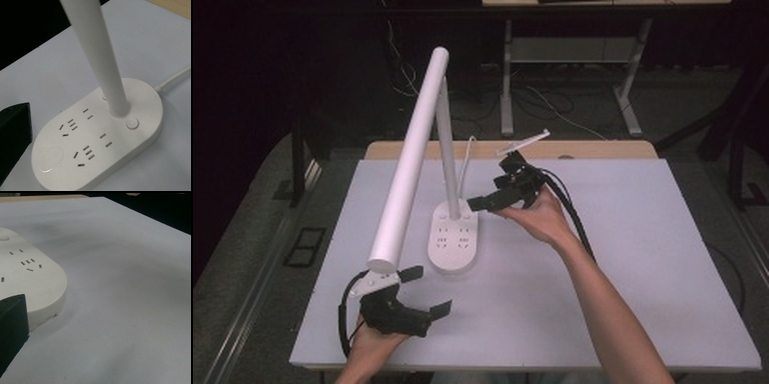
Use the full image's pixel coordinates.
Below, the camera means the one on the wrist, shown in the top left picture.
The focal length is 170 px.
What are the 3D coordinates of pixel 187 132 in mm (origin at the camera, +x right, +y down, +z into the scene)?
(112, 45, 209)

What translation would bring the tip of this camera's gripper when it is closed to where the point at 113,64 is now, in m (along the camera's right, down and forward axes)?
(0.006, -0.034, 0.033)

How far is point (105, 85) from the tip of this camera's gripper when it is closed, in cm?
5.2

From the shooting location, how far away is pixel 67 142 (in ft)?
0.70

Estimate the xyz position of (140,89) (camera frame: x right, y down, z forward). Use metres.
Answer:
(0.059, -0.008, 0.225)

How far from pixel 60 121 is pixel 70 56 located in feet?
0.53

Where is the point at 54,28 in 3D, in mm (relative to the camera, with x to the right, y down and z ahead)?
(-116, -190, 488)

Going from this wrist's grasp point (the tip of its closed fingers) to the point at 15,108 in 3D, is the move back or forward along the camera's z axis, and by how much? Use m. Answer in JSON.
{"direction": "back", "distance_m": 0.030}

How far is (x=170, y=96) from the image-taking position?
24.0cm

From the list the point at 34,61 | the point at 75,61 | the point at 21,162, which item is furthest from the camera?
the point at 34,61

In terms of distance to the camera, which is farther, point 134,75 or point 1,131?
point 134,75

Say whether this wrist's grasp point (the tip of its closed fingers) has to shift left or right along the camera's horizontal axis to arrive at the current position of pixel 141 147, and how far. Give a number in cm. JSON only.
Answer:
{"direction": "right", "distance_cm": 4.3}

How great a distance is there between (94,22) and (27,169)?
0.731 feet

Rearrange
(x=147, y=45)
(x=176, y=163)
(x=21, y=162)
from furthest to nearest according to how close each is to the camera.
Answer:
(x=147, y=45) > (x=21, y=162) > (x=176, y=163)

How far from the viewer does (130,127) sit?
200 mm

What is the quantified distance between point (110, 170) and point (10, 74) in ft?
0.98

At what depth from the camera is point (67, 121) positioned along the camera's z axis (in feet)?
0.76

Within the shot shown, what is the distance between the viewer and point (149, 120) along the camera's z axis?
0.655 feet

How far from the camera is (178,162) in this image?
19.5 cm

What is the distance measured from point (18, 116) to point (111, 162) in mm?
136

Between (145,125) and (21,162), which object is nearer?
(145,125)

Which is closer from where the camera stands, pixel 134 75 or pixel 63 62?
pixel 134 75

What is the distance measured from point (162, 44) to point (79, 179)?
24.9 cm

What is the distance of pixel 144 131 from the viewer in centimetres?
19.5

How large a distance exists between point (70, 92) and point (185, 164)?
19.8 cm

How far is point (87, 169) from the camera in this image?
0.623 ft

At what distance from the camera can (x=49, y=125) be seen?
236mm
